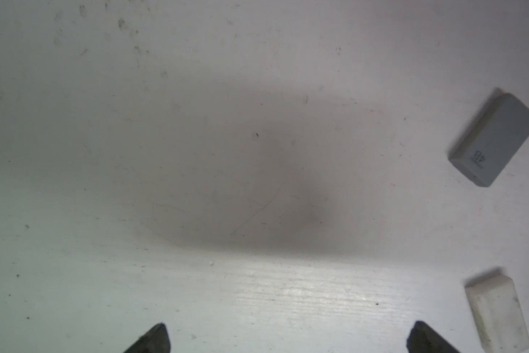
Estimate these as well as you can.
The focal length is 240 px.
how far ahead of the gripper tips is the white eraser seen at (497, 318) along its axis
Roughly 0.037 m ahead of the tips.
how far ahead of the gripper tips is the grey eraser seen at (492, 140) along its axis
Roughly 0.072 m ahead of the tips.
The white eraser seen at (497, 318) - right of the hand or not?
Yes.
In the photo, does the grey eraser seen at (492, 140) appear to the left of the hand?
No.
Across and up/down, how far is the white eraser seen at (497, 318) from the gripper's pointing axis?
It's 0.125 m to the right and 0.038 m down in the gripper's frame.
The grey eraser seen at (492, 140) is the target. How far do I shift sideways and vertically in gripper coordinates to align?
In the tool frame, pointing the fingers straight at the grey eraser seen at (492, 140) calls for a shift of 0.113 m to the right and 0.054 m up.
